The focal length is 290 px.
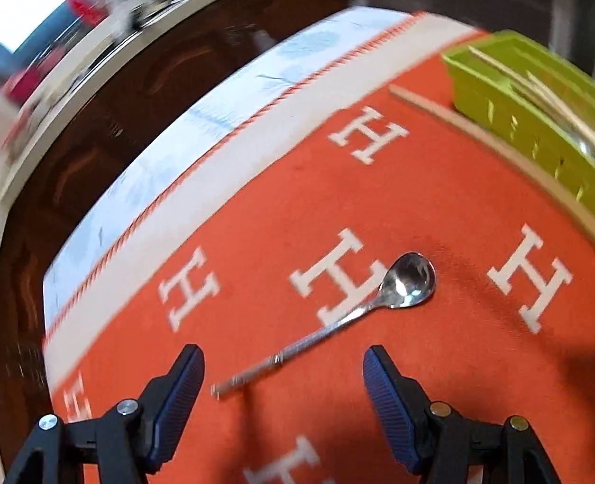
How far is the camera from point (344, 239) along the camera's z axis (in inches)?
6.66

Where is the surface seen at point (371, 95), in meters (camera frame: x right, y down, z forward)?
(0.064, -0.126, 0.220)

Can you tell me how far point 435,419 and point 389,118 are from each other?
20.0 centimetres

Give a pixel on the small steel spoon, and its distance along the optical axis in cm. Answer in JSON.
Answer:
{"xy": [345, 318], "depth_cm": 14.7}

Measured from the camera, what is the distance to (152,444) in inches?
2.26

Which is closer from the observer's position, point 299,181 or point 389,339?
point 389,339

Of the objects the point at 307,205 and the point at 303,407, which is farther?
the point at 307,205

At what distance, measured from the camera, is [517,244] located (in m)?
0.131

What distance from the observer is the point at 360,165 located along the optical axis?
0.623ft

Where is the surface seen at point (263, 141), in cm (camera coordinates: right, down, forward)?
(-2.7, -8.5, 23.5)

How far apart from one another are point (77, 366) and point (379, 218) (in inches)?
11.60

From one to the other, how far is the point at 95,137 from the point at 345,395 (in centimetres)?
72.4

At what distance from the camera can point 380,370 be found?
0.315ft

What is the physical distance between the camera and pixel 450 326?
12.7 centimetres

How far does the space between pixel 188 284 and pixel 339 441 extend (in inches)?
5.61

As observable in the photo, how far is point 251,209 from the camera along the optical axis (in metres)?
0.205

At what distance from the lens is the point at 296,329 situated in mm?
155

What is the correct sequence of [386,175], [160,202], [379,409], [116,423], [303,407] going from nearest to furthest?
[116,423]
[379,409]
[303,407]
[386,175]
[160,202]
